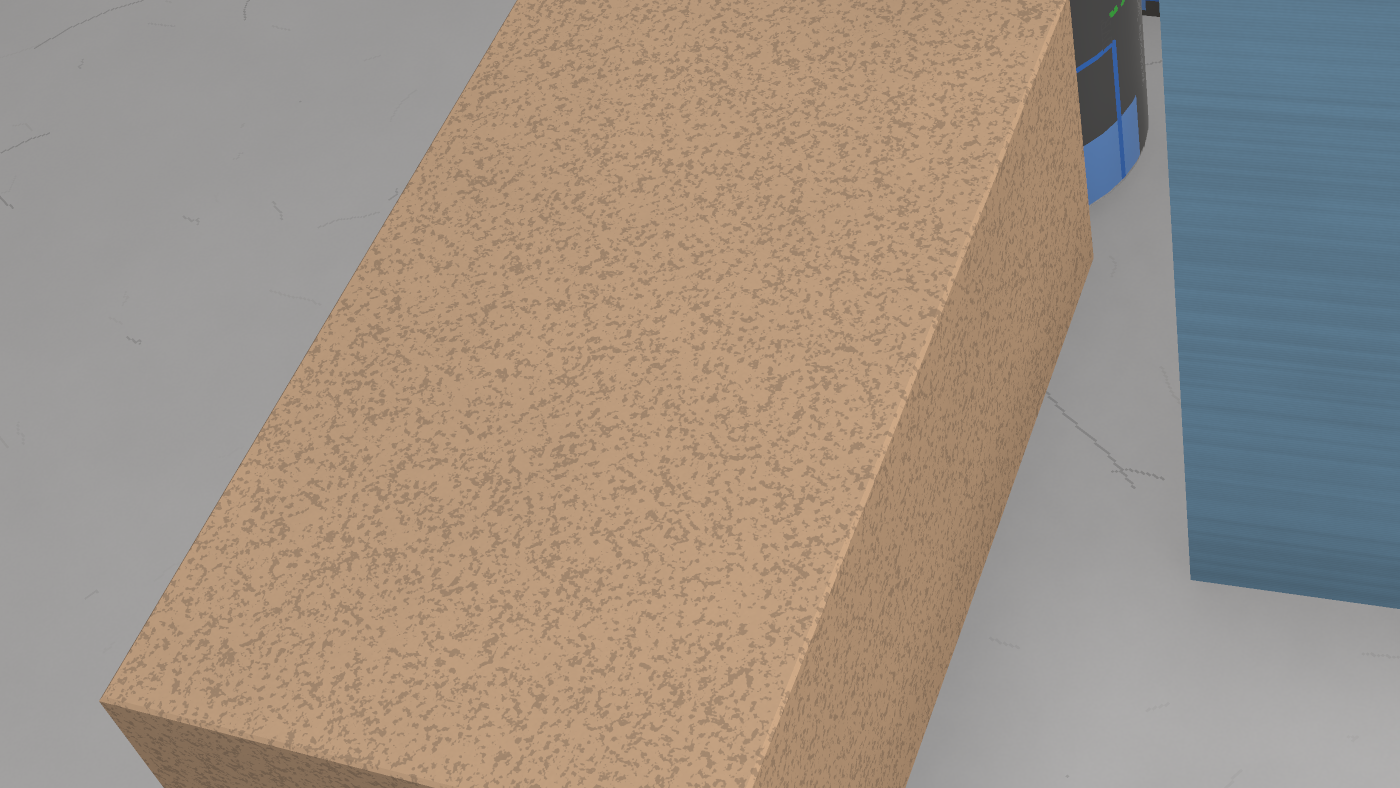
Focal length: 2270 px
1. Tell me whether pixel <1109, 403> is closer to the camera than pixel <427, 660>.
Nope.
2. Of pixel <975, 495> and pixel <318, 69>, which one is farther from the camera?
Depth comparison of pixel <318, 69> and pixel <975, 495>: the farther is pixel <318, 69>.
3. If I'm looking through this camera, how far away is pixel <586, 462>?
Looking through the camera, pixel <586, 462> is about 446 mm away.
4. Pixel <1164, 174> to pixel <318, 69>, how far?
Taking depth into account, pixel <1164, 174> and pixel <318, 69> are 256 mm apart.
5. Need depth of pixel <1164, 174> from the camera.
Measured from the camera, pixel <1164, 174> is 586 mm away.
